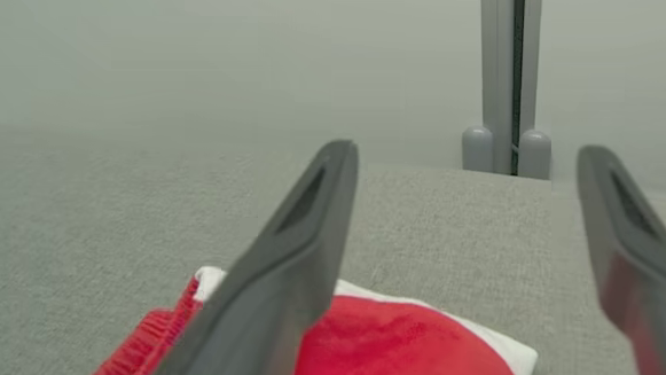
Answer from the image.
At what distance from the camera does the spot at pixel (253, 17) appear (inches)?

27.2 in or so.

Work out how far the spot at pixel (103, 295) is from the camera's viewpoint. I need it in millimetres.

I'd estimate 326 mm.

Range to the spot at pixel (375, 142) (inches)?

Depth: 28.4 in.

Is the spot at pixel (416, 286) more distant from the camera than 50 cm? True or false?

False

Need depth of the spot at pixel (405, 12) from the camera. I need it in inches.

It's 23.6 in away.

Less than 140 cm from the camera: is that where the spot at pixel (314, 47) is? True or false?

True

